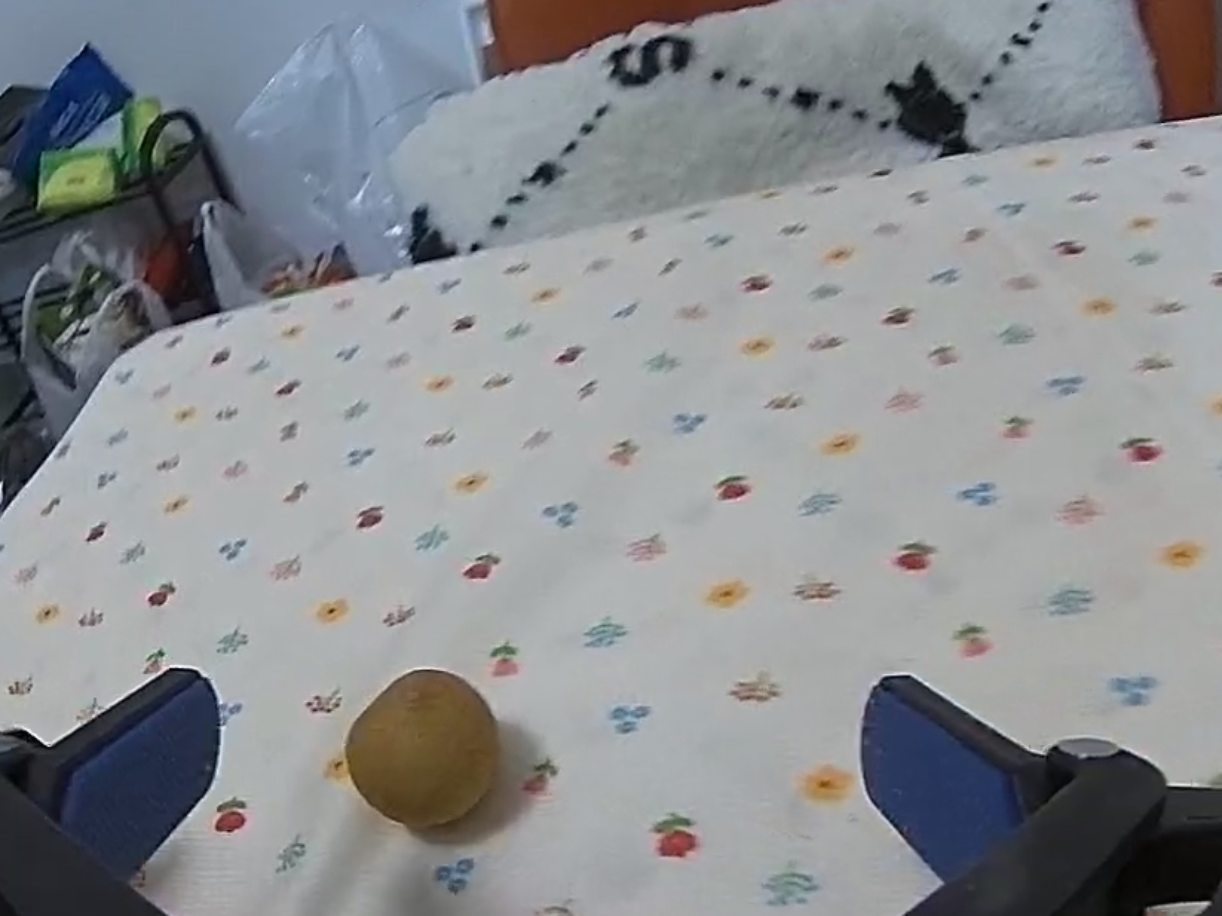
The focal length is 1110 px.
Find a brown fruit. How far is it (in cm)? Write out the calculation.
Location: (423, 748)
Edge pixels: (374, 699), (477, 802)
Size in pixels = √((477 − 374)² + (802 − 699)²) = 146 px
Real size ≈ 2.5 cm
Distance = focal length × real size / size in pixels = 1110 × 2.5 / 146 = 19.0 cm
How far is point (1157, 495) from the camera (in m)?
0.196
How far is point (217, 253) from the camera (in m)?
1.685
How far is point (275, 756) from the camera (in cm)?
21.0
